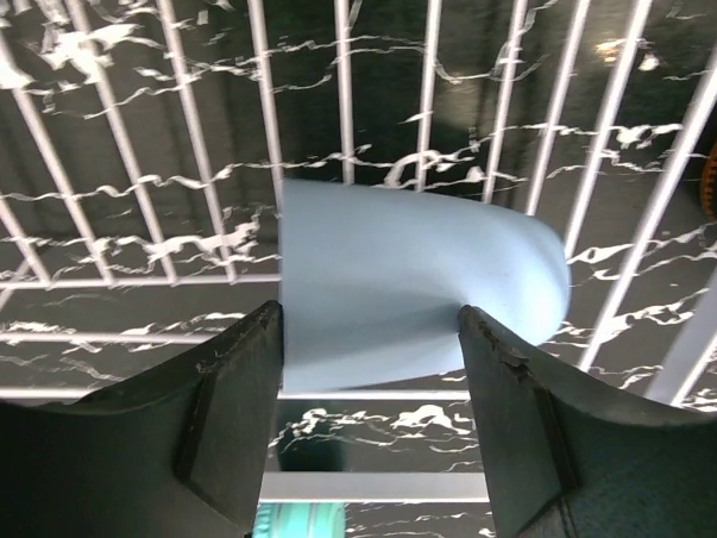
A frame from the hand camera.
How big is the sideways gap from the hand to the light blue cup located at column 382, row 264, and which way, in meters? 0.002 m right, more or less.
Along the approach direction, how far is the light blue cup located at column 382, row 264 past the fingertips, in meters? The light blue cup located at column 382, row 264 is 0.010 m ahead.
